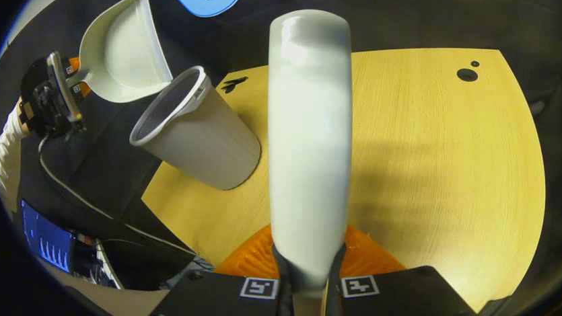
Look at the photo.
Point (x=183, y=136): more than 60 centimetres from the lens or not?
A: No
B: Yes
A

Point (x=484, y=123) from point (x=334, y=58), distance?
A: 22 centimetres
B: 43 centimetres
B

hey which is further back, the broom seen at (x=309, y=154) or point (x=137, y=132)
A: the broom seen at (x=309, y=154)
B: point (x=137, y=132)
B

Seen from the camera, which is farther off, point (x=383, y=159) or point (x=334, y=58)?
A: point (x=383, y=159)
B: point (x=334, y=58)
A

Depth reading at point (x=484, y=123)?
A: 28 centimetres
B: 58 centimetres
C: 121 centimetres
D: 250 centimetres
A

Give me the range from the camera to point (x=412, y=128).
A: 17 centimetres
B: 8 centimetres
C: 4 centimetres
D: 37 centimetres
D

